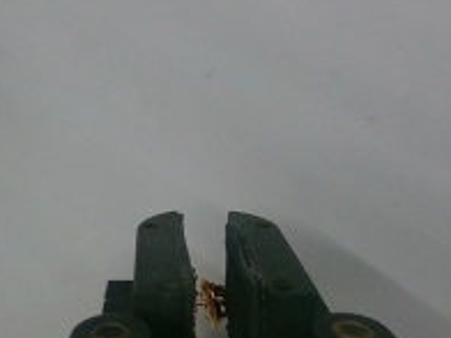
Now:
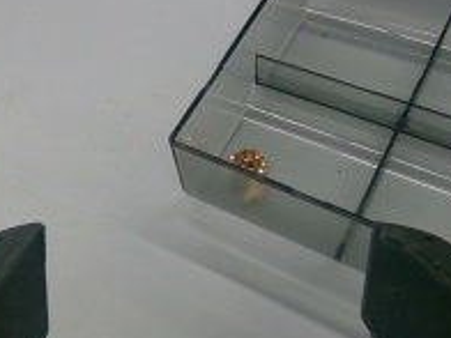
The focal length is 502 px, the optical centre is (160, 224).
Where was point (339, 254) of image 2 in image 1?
out of view
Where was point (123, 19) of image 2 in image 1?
out of view
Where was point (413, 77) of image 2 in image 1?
out of view
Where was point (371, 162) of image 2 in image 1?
out of view
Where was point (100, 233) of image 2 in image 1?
out of view
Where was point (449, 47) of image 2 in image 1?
out of view
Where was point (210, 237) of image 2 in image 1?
out of view
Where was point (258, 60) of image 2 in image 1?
out of view
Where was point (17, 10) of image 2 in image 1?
out of view
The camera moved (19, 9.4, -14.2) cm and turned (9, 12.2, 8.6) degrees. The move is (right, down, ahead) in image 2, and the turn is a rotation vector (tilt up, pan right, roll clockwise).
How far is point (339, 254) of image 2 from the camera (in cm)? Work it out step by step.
Match in image 1: out of view, so can't triangulate
Depth by eye ≈ 17.1 cm
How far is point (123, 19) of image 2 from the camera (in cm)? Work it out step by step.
Match in image 1: out of view, so can't triangulate
Depth by eye ≈ 25.4 cm
